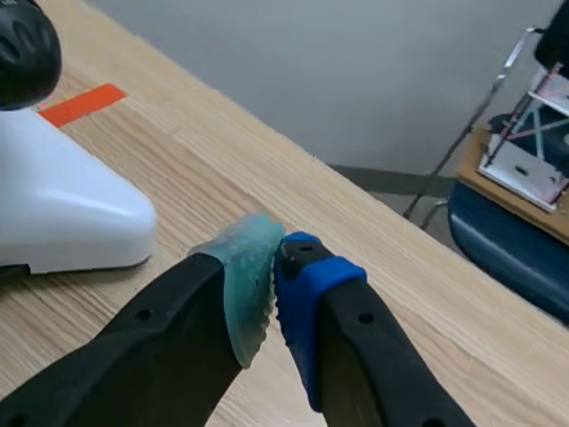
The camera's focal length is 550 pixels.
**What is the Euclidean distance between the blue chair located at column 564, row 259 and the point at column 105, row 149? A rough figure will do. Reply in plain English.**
The point at column 105, row 149 lies at a distance from the blue chair located at column 564, row 259 of about 0.82 meters.

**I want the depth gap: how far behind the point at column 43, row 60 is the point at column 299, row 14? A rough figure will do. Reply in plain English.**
The point at column 299, row 14 sits deeper in the scene than the point at column 43, row 60, by 0.89 meters.

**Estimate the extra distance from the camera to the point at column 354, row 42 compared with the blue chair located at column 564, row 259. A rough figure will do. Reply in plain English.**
The camera's distance to the point at column 354, row 42 is greater than its distance to the blue chair located at column 564, row 259 by 0.28 meters.

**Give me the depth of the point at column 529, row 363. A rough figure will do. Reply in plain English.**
In this image, the depth of the point at column 529, row 363 is roughly 0.35 meters.

